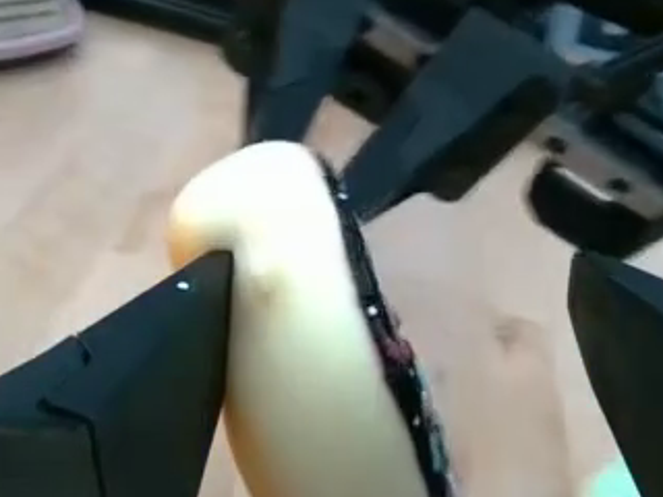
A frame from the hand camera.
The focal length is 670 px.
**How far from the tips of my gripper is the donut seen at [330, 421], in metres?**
Around 0.03 metres

